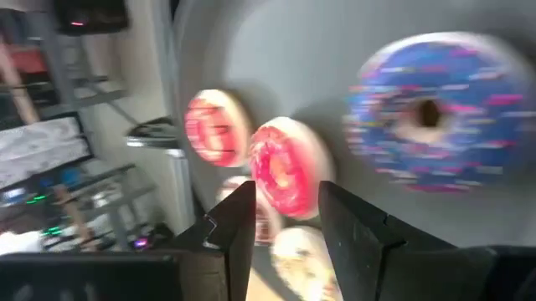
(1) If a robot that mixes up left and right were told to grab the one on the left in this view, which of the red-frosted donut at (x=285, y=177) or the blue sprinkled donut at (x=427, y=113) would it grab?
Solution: The blue sprinkled donut.
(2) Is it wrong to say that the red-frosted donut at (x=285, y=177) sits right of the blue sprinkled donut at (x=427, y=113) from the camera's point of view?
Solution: Yes.
